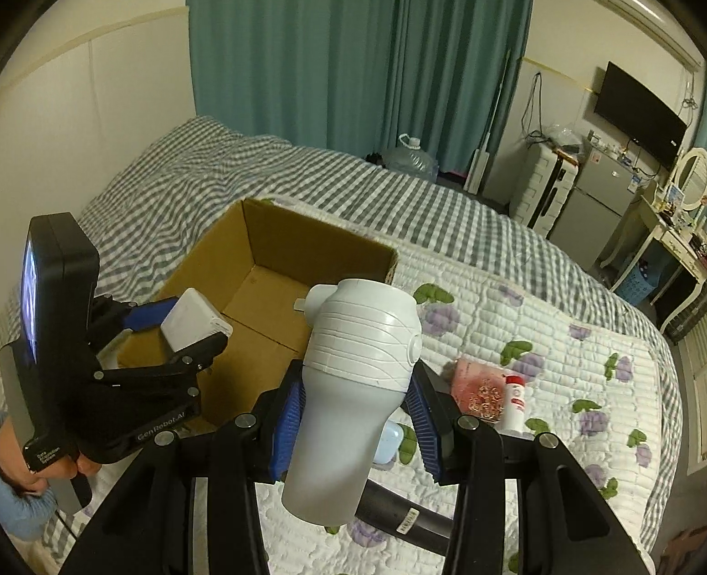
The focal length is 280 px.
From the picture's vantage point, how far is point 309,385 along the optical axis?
8.8 centimetres

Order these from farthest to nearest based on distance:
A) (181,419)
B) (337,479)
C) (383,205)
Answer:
(383,205)
(181,419)
(337,479)

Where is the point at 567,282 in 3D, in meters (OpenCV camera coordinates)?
(0.368, -0.011, 0.383)

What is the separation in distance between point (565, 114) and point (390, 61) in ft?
4.275

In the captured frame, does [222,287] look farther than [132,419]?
Yes

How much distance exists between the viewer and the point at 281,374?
0.956 feet

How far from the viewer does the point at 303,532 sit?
0.628 feet

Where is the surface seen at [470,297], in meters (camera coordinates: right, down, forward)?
(0.149, 0.013, 0.338)

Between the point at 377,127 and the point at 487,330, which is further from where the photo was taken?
the point at 377,127

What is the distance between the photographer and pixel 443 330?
334mm

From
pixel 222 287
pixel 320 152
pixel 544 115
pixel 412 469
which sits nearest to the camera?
pixel 412 469

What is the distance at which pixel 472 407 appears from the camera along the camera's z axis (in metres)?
0.267

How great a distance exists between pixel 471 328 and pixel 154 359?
35.4 cm

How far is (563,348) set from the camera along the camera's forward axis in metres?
0.308

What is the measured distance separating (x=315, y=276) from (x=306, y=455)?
0.871ft

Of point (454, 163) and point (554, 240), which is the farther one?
point (454, 163)

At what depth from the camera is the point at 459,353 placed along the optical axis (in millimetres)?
328

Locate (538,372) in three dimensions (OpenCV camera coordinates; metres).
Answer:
(0.249, 0.113, 0.307)

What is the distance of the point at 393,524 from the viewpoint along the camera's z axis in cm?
19.5

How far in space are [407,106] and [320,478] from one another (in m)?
2.319

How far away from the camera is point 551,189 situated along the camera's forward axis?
127.3cm

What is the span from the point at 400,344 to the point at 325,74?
1.565m

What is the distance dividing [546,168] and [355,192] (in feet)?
4.648
